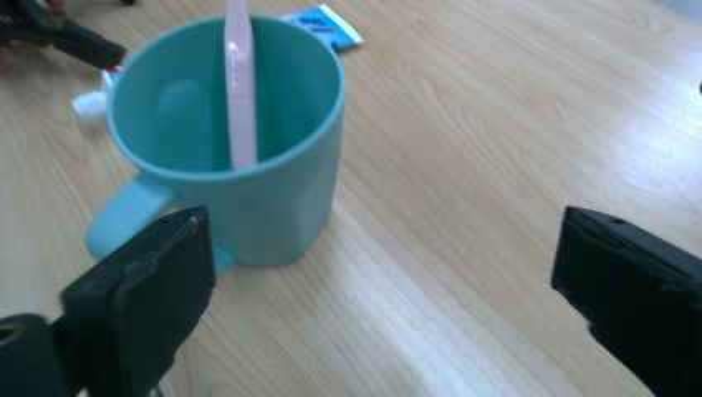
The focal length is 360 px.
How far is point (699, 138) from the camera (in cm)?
26.2
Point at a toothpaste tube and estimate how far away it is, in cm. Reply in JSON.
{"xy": [315, 19], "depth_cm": 30.0}
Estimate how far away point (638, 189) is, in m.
0.237
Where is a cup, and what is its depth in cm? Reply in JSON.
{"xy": [267, 200], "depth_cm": 13.4}
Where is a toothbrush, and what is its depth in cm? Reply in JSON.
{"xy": [240, 70], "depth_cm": 15.5}
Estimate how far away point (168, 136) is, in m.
0.164
